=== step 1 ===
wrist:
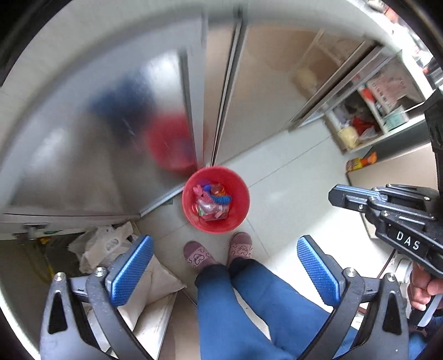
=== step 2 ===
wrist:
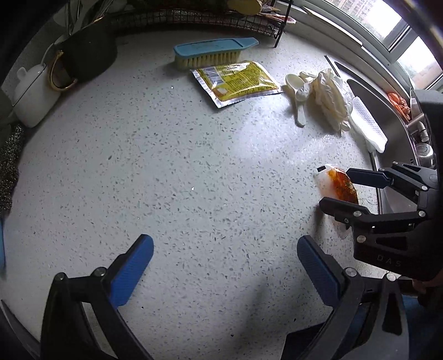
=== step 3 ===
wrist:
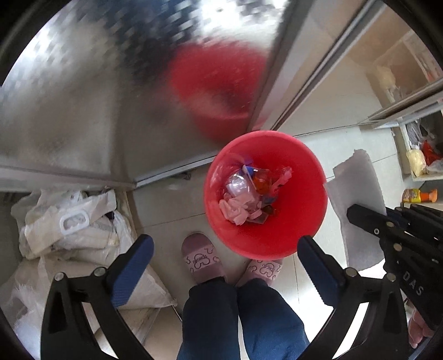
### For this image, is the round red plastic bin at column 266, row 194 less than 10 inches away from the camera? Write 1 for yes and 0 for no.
0

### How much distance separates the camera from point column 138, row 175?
14.2 inches

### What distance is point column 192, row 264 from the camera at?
17.3 inches

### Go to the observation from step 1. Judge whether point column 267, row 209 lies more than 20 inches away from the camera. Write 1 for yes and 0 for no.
1

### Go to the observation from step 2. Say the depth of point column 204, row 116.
6.0 inches

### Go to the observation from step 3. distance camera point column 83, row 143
5.3 inches

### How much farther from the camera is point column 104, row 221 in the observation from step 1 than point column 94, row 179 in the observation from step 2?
10.0 inches

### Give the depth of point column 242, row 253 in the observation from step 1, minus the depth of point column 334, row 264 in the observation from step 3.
24.4 inches

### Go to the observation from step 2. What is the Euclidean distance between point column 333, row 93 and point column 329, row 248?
6.9 inches

